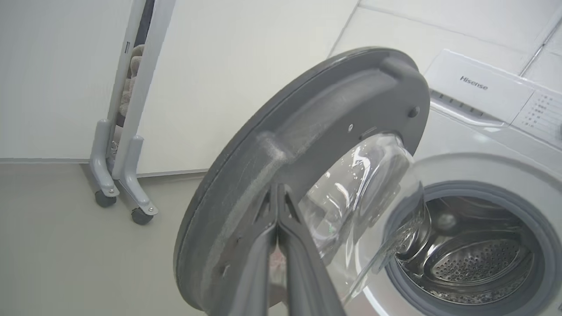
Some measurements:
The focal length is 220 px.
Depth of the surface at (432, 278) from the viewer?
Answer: 71.4 centimetres.
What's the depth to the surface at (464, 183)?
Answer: 43.1 centimetres.
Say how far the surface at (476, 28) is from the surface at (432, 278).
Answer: 78.6 centimetres.
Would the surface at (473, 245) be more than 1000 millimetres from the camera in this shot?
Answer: No.
